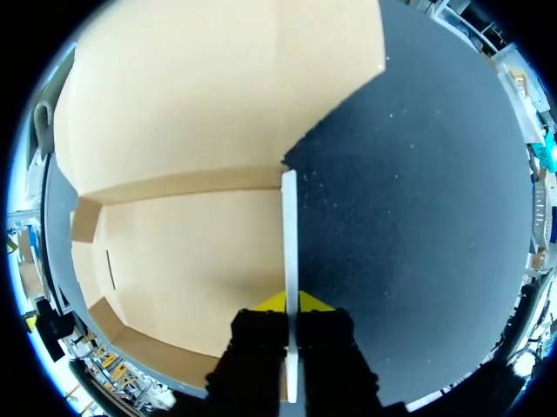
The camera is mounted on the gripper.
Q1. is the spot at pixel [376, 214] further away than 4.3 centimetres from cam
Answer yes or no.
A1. yes

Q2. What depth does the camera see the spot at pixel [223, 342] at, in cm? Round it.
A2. Somewhere near 11 centimetres.

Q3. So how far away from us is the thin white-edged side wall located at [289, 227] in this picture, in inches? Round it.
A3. 3 inches.

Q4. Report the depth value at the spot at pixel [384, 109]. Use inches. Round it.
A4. 4 inches or so.

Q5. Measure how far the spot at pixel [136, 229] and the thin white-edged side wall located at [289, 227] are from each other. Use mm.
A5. 125 millimetres

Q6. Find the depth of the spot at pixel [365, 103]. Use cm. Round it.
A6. Looks like 10 centimetres.

